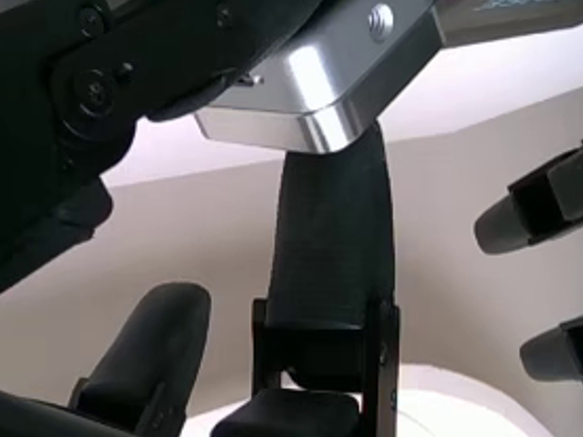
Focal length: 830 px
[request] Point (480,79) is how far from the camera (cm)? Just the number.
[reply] 69.8
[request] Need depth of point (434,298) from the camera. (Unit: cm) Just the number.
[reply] 130.7
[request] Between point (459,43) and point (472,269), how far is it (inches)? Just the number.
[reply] 44.3
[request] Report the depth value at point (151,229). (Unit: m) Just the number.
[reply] 0.974
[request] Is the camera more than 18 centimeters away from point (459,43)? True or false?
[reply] true
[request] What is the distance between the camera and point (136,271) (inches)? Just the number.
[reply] 37.9
